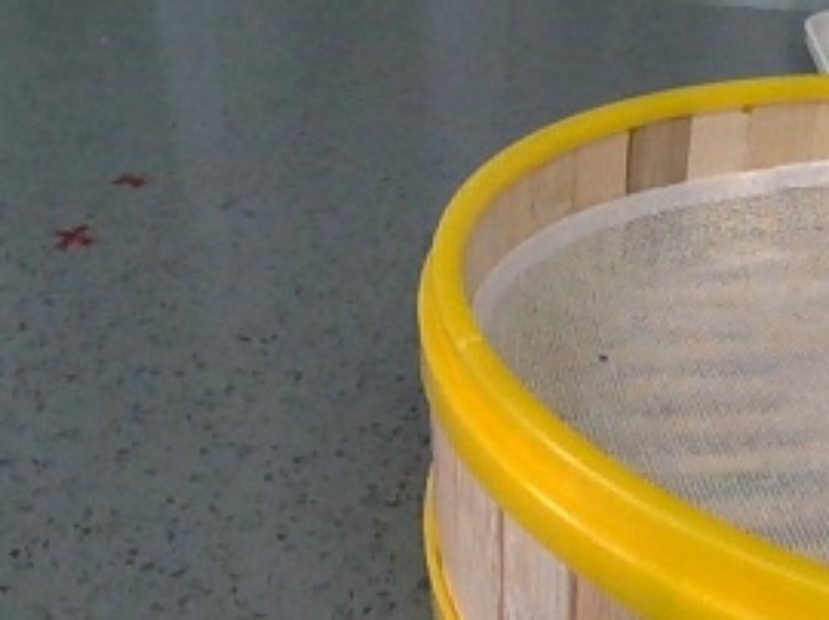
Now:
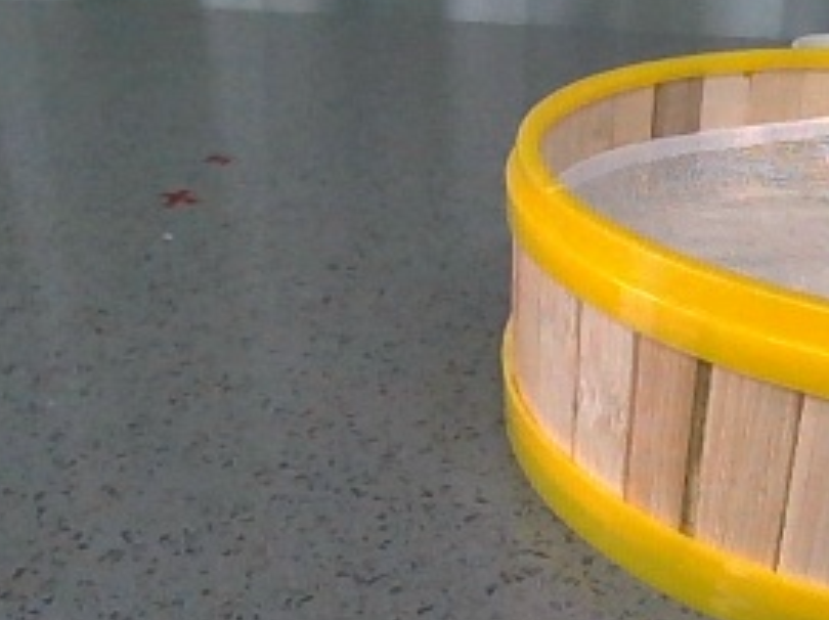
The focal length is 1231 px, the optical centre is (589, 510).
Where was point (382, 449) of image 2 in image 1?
out of view
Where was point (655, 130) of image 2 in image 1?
[630, 183]
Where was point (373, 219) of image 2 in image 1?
[303, 266]
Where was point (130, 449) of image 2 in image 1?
out of view
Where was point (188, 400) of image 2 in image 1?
[36, 551]
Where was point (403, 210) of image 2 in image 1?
[340, 252]
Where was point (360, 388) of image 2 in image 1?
[255, 528]
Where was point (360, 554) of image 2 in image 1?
out of view
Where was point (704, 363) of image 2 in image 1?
out of view
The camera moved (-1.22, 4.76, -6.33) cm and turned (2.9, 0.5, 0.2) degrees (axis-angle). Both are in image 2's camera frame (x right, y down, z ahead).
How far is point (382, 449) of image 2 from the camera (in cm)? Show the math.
In image 1: out of view, so can't triangulate
Depth by eye ≈ 28.6 cm
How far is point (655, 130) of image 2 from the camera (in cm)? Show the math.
In image 1: (630, 183)
Lens distortion: small
Corrected for the turn = (630, 183) rotated by (-2.9, -0.5, -0.2) degrees = (618, 249)
Shift in y = 249 − 130 = 119 px
Pixels from centre = 249 − 510 = -261 px
Depth = (focal length × move down − pixels from centre × move ahead) ÷ shift = (1231 × 4.76 − (-261) × (-6.33)) ÷ 119 = (5859.56 − 1652.13) ÷ 119 = 4207.43 ÷ 119 = 35.4 cm
